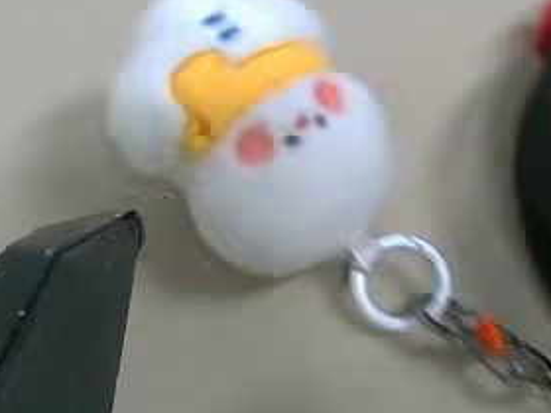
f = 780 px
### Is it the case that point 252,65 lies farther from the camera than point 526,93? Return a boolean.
False

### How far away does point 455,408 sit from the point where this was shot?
16.0 centimetres

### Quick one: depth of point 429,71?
21.4 centimetres

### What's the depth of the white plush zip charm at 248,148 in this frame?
16.0 centimetres

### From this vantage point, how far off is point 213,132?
16.4 centimetres

